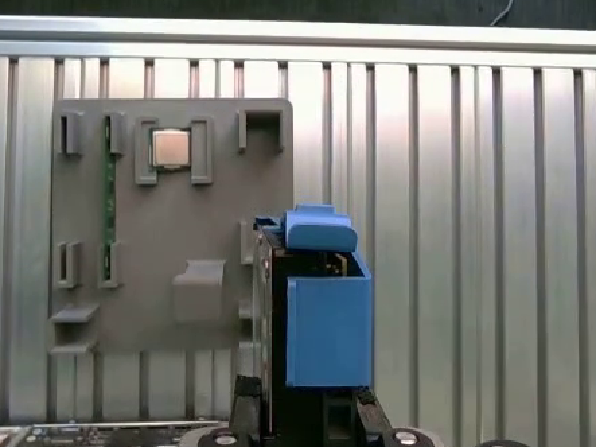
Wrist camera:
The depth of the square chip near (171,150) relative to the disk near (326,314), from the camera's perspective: farther.
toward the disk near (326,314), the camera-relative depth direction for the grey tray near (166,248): closer
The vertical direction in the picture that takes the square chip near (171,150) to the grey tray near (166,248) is down.
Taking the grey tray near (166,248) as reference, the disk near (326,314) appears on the right side in the photo.
